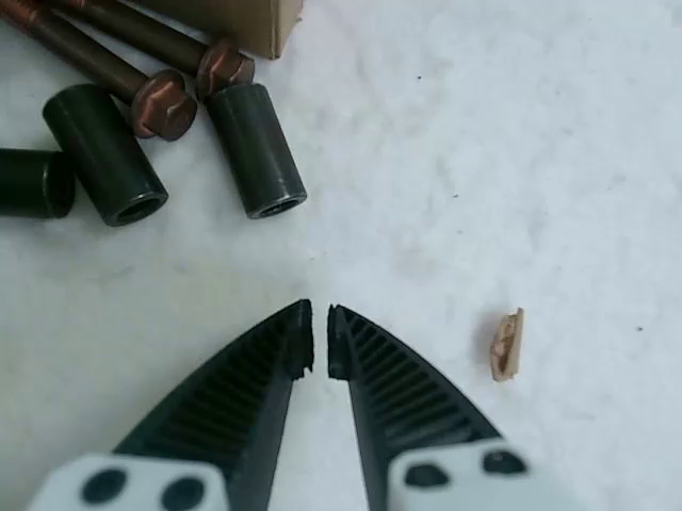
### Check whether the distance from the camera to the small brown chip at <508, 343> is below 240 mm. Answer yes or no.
Yes.

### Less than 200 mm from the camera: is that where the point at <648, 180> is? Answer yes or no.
Yes.

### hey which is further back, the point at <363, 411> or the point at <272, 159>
The point at <272, 159>.

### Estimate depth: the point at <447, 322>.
144 mm.

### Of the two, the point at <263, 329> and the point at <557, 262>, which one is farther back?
The point at <557, 262>.

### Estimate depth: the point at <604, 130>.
160 mm.

